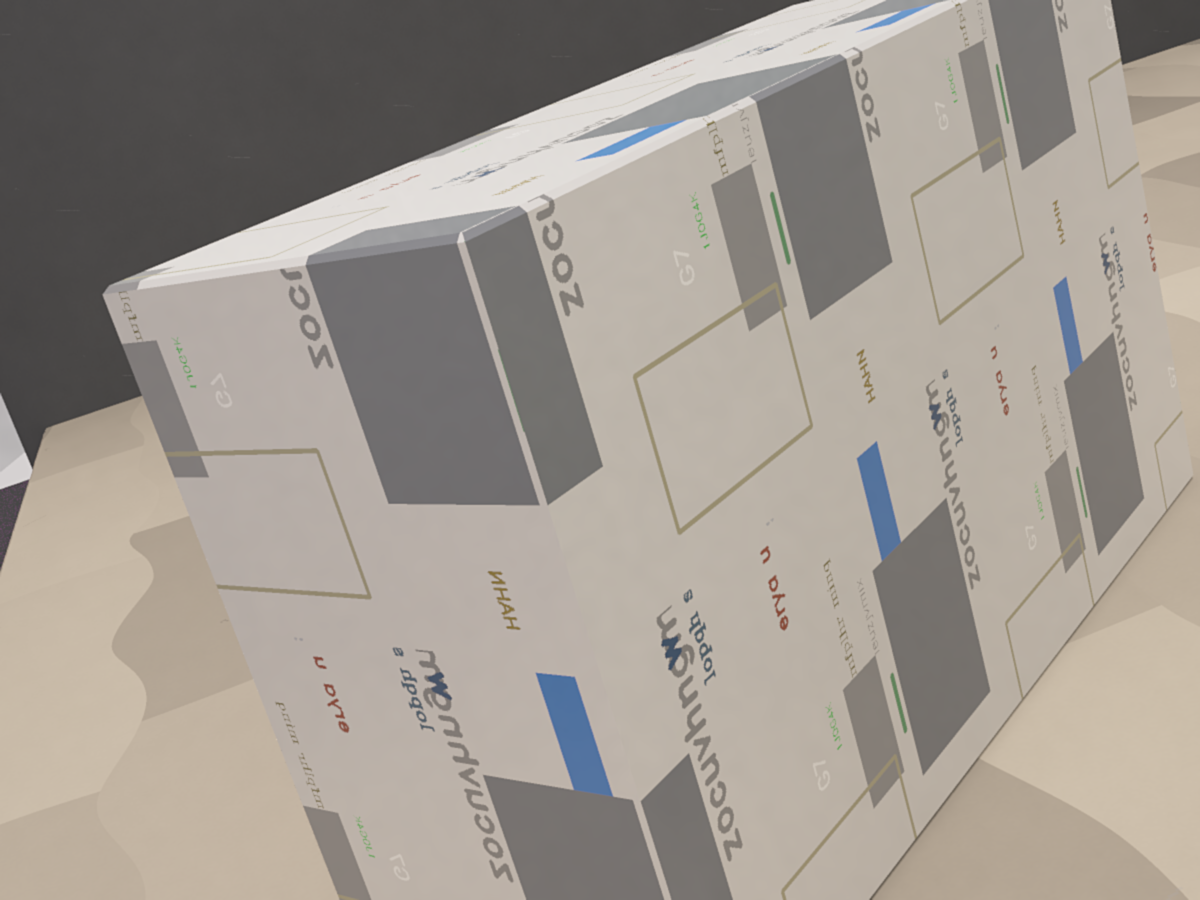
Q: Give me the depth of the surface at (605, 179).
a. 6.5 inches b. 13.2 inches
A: a
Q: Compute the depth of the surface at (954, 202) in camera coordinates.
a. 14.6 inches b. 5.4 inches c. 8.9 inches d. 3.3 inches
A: c
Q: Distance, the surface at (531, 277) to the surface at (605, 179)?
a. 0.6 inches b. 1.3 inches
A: a
